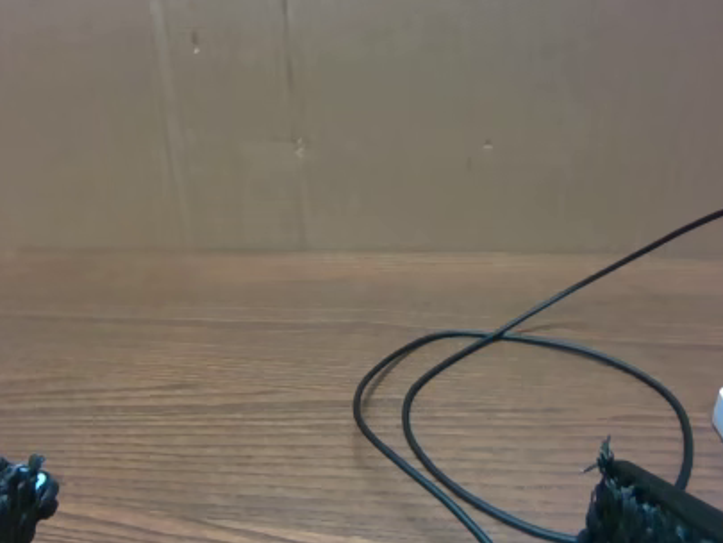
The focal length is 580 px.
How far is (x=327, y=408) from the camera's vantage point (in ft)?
1.316

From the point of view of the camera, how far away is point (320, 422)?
0.388 meters

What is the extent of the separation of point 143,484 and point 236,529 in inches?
2.81

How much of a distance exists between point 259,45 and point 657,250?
0.441m

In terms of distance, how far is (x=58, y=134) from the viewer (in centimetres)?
63.9

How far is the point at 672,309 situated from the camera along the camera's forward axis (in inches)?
19.61

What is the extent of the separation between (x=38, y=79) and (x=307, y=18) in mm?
316

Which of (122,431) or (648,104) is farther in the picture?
(648,104)

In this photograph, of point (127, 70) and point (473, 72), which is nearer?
point (473, 72)

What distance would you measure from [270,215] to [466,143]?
0.223m

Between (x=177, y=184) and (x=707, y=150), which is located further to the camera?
(x=177, y=184)

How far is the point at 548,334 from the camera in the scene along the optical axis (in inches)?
18.59

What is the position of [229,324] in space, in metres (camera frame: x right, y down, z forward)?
(-0.119, 0.047, 0.510)

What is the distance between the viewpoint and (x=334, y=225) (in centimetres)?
63.4

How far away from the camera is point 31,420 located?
1.306 ft

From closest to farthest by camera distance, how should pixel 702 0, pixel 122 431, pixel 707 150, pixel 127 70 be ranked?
pixel 122 431, pixel 702 0, pixel 707 150, pixel 127 70

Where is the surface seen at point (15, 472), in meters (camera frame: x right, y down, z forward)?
(-0.054, 0.031, 0.085)

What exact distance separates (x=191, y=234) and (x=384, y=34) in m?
0.308

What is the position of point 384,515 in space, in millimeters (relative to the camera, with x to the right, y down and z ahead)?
(12, 134, 317)

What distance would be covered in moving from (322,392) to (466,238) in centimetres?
27.1

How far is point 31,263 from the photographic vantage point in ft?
2.185

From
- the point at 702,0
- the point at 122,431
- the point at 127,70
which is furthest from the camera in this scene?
the point at 127,70

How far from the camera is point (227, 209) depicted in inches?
25.43
